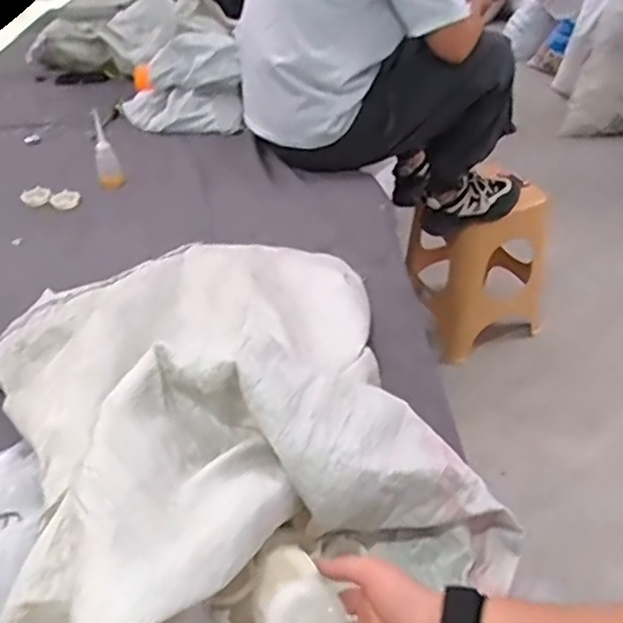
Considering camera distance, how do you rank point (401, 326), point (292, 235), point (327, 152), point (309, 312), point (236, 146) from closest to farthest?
point (309, 312)
point (401, 326)
point (292, 235)
point (327, 152)
point (236, 146)

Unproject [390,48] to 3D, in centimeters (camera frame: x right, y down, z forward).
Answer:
(16.0, -53.2, 130.5)

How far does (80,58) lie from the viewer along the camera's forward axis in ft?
6.96

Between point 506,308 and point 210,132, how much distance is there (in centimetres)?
113.6

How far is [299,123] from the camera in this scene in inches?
53.34

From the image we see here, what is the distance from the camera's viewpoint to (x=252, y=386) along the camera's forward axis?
1.839 feet

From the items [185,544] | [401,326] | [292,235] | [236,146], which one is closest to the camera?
[185,544]

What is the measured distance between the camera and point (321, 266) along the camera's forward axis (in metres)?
0.93

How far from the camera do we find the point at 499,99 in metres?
1.47

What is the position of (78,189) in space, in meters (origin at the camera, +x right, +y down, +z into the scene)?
(-0.515, -0.270, 1.427)

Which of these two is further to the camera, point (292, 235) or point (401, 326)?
point (292, 235)

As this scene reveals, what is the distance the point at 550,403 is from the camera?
2007mm

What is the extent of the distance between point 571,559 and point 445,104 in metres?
1.07

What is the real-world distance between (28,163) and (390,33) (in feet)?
2.98

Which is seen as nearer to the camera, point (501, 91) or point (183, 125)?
point (501, 91)

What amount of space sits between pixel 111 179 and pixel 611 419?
158.2 cm

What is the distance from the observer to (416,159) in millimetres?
1775

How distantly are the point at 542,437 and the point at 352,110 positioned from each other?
1.17 metres

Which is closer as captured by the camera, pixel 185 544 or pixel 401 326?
pixel 185 544

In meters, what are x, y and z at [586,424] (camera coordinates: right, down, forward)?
(0.841, 0.347, 1.977)

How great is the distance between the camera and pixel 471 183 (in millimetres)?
1661

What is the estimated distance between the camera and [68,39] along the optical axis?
2084 mm
